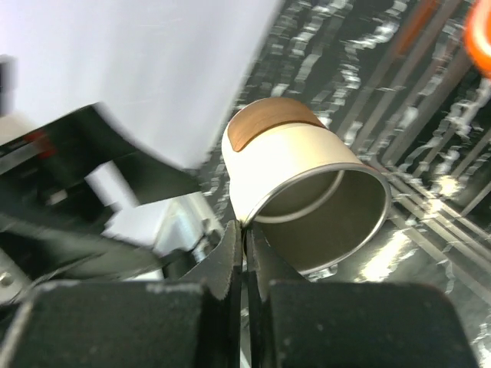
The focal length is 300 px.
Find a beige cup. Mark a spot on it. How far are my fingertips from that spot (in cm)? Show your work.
Where the fingertips would meet: pixel (244, 226), depth ≈ 14.9 cm
Beige cup: pixel (319, 203), depth ≈ 19.0 cm
Ahead = object depth - fingertip depth = 19.0 - 14.9 = 4.1 cm
Right of the fingertips ≈ 4.7 cm
Down from the fingertips ≈ -0.9 cm
Total distance = √(ahead² + right² + down²) = √(4.1² + 4.7² + (-0.9)²) = 6.3 cm
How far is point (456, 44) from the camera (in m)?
0.33
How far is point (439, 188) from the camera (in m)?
0.34
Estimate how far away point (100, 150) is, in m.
0.26
